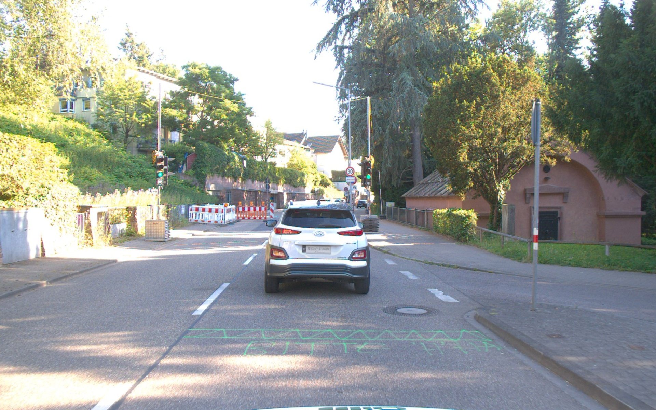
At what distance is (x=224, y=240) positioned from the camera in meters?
22.4

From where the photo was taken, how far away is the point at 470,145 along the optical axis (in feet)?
68.6

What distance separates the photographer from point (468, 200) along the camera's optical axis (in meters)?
25.4

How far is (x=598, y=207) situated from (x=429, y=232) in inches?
342

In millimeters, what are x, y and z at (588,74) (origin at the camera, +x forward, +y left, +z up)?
(15160, -7002, 3328)

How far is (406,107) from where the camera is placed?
35450 mm

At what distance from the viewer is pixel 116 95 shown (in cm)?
5497

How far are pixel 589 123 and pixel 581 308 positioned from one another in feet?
26.9

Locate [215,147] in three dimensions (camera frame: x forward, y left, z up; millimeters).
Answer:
(53413, 11372, 5054)

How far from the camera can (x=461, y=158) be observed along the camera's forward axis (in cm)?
1997

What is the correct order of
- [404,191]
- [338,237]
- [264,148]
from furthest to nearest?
[264,148], [404,191], [338,237]

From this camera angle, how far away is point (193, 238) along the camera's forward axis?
23.4 metres

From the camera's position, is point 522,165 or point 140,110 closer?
point 522,165

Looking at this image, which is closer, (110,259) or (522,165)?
(110,259)

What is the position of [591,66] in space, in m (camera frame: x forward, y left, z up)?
(15.36, -7.20, 3.60)

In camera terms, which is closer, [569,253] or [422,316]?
[422,316]

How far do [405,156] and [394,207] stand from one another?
9.47m

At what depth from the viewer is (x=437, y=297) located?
30.4 ft

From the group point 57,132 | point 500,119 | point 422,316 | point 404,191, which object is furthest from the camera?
point 57,132

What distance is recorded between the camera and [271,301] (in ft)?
28.9

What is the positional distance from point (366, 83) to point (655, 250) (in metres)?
26.8

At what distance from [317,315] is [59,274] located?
283 inches

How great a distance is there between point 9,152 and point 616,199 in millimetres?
24578
